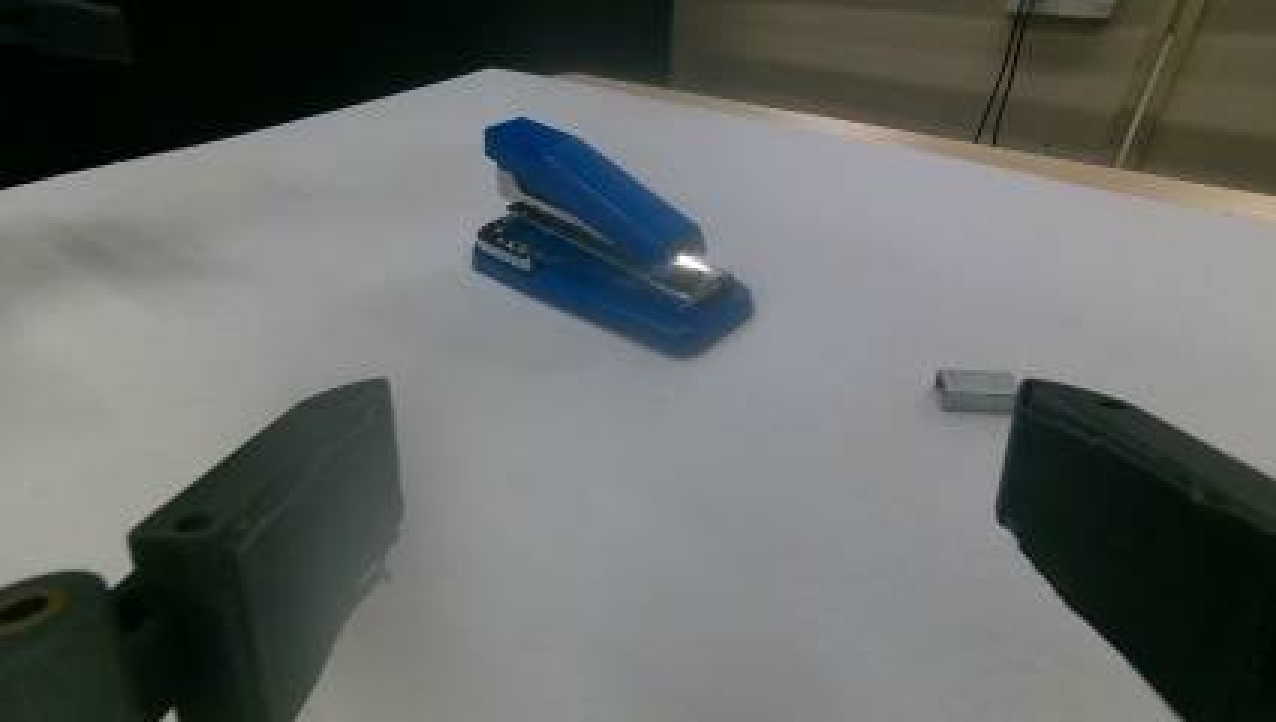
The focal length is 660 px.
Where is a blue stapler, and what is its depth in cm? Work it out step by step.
Location: (591, 245)
Edges: (575, 315), (637, 181)
Size in pixels = √((637 − 575)² + (315 − 181)²) = 148 px
Actual size ≈ 5.9 cm
Distance from the camera = focal length × actual size ÷ size in pixels = 660 × 5.9 ÷ 148 = 26.3 cm
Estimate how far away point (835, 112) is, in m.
1.45
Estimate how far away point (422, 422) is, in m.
0.22
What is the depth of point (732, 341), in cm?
25.2
